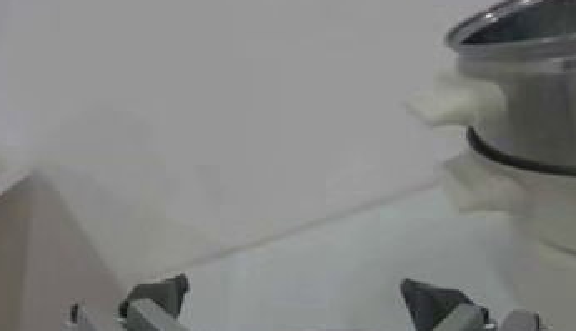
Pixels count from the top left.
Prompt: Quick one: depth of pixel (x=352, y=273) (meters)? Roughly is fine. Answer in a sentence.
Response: The distance from the camera to pixel (x=352, y=273) is 0.57 meters.

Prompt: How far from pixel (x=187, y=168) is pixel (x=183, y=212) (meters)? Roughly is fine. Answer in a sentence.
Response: Pixel (x=187, y=168) lies at a distance from pixel (x=183, y=212) of about 0.06 meters.

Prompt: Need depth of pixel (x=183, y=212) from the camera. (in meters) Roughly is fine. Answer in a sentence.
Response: Seen from the camera, pixel (x=183, y=212) lies at a depth of 0.72 meters.

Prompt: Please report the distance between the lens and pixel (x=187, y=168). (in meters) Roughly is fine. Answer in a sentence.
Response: From the viewpoint of this photo, pixel (x=187, y=168) is 0.70 meters away.

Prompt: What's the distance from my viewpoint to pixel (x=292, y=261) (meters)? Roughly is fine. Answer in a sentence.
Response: Measured from the camera, pixel (x=292, y=261) is 0.64 meters away.

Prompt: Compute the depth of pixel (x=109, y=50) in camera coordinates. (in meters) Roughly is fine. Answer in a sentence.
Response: Pixel (x=109, y=50) sits 0.65 meters from the camera.

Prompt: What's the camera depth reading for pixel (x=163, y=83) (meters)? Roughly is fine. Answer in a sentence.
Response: The distance between the lens and pixel (x=163, y=83) is 0.66 meters.

